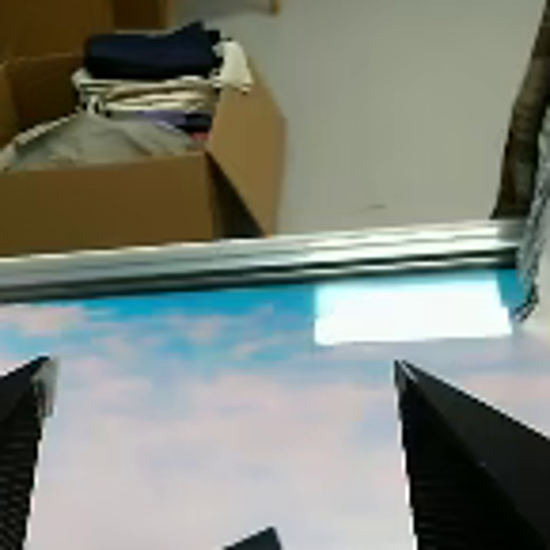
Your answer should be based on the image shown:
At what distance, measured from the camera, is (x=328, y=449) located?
0.758 m

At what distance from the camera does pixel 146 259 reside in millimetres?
974

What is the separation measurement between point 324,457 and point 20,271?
437 mm

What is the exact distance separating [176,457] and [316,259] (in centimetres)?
28.0

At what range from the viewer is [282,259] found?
947 mm

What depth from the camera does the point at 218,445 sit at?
77.5 cm

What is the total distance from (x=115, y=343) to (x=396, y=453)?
1.047 feet

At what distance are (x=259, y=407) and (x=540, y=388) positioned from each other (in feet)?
0.814

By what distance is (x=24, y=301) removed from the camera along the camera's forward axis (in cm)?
97.1

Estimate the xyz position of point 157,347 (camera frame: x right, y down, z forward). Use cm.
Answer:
(-12.0, 7.4, 88.1)

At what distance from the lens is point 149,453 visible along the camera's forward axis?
776 mm

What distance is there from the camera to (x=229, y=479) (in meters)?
0.748

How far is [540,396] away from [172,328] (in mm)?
365

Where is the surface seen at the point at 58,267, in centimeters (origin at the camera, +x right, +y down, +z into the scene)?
(-24.7, -0.9, 98.1)

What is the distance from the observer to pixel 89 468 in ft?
2.522

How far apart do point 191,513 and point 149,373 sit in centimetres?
17.3

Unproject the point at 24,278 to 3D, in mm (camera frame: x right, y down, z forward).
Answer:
(-284, 4, 971)

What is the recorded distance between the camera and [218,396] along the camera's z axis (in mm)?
817
